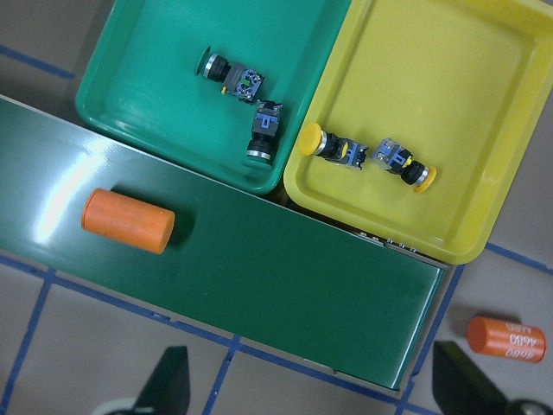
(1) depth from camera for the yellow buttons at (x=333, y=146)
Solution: 45.8 centimeters.
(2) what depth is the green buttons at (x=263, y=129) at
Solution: 46.2 centimeters.
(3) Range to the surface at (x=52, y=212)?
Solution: 42.6 centimeters.
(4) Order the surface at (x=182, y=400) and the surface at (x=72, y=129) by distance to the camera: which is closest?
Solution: The surface at (x=182, y=400).
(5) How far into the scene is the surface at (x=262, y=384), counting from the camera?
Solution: 52.2 centimeters.
